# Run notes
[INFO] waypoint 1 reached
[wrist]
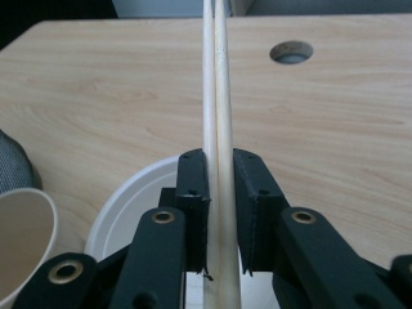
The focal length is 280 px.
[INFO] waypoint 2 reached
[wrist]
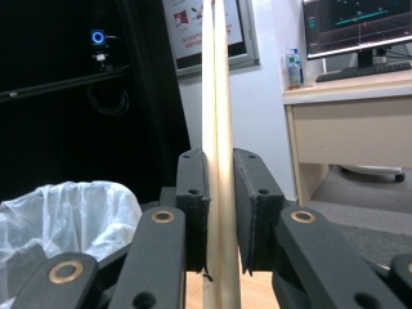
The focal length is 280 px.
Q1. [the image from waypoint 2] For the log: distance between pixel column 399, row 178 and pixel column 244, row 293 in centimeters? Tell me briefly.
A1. Close to 175.9 cm.

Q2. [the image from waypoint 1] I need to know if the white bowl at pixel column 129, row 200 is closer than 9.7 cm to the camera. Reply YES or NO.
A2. NO.

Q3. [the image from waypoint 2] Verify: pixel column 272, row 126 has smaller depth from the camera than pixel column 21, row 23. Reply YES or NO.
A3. NO.

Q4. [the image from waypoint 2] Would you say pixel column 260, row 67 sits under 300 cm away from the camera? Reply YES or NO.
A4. YES.

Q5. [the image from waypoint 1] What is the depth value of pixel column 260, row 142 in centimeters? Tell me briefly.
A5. About 26.5 cm.

